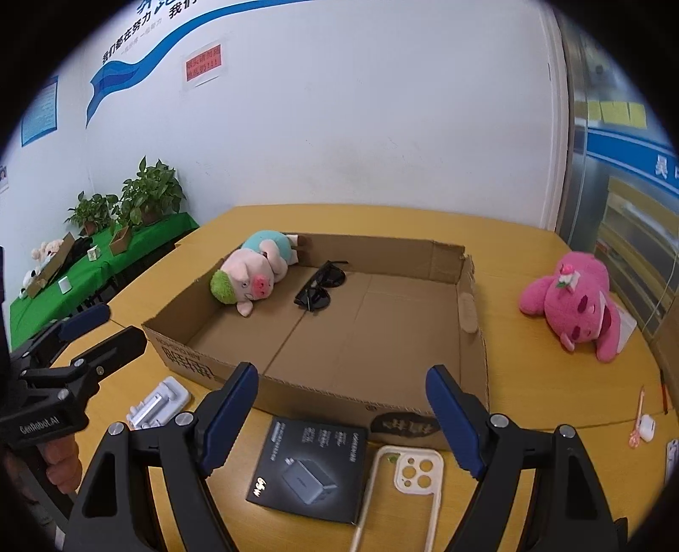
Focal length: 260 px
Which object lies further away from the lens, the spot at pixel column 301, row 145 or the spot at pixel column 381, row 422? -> spot at pixel column 301, row 145
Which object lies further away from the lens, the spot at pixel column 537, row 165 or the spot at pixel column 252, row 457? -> spot at pixel column 537, row 165
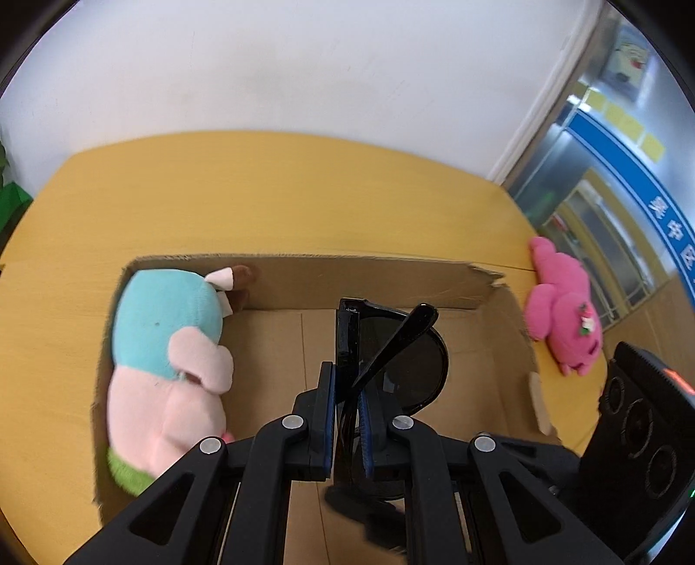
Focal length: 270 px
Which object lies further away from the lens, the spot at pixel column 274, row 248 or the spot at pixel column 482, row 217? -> spot at pixel column 482, row 217
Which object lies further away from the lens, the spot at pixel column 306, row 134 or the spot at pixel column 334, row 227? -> spot at pixel column 306, row 134
